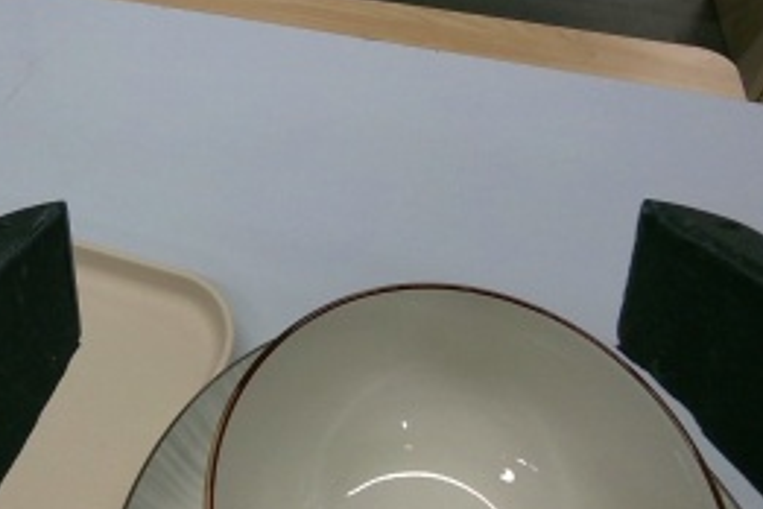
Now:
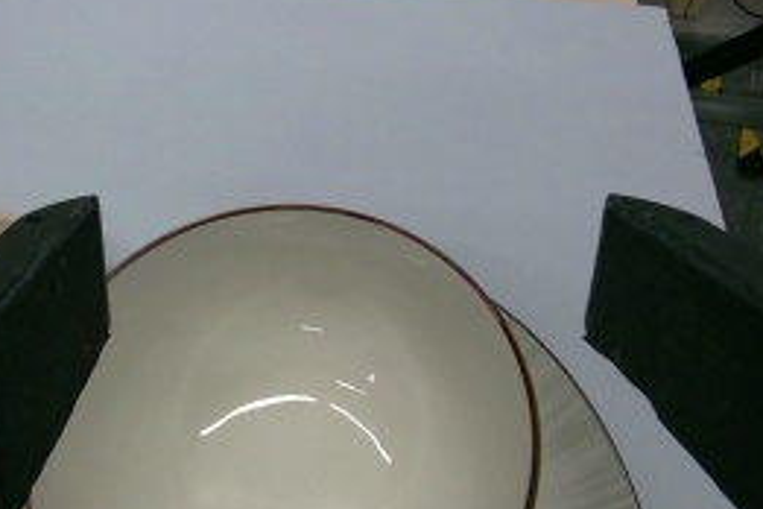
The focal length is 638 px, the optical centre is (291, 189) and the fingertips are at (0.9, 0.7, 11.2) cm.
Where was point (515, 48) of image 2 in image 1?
[628, 135]
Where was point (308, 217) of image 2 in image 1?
[448, 297]
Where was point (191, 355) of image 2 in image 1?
[333, 422]
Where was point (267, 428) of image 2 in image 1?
[401, 501]
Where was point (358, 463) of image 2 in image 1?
out of view
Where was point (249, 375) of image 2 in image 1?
[384, 446]
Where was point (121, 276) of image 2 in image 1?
[273, 352]
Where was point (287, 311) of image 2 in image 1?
[428, 385]
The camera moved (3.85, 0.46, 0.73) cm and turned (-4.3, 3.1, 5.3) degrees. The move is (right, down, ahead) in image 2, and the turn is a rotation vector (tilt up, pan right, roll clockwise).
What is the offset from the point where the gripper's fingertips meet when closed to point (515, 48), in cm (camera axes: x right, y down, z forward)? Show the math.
Same point in image 1: (628, 135)
Lens distortion: small
Without the rotation = (628, 135) rotated by (4.3, -3.1, -5.3) degrees = (580, 60)
Parallax in x = 580 - 515 = 65 px
Pixels from centre = 580 - 291 = 289 px
Depth = (focal length × move right - pixels from centre × move ahead) / parallax = (638 × 3.85 - 289 × 0.73) / 65 = (2456.3 - 210.97) / 65 = 2245.33 / 65 = 34.5 cm
Right of the camera ≈ 12.3 cm
Down from the camera ≈ -7.7 cm
From the fingertips = (right, down, depth) - fingertips = (12.3, -7.7, 34.5) - (0.9, 0.7, 11.2) = (11.4, -8.4, 23.3) cm
Is that point where the fingertips would close? no
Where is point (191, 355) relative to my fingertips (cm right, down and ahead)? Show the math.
Same point in image 1: (333, 422)
Lens distortion: small
Without the rotation = (333, 422) rotated by (4.3, -3.1, -5.3) degrees = (316, 365)
Parallax in x = 316 - 191 = 125 px
Pixels from centre = 316 - 291 = 25 px
Depth = (focal length × move right - pixels from centre × move ahead) / parallax = (638 × 3.85 - 25 × 0.73) / 125 = (2456.3 - 18.25) / 125 = 2438.05 / 125 = 19.5 cm
Right of the camera = (x - centre x) × depth / focal length = (191 - 291) × 19.5 / 638 = -3.1 cm
Down from the camera = (y - centre y) × depth / focal length = (355 - 189) × 19.5 / 638 = 5.1 cm
From the fingertips = (right, down, depth) - fingertips = (-3.1, 5.1, 19.5) - (0.9, 0.7, 11.2) = (-4.0, 4.4, 8.3) cm
Is that point where the fingertips would close? no
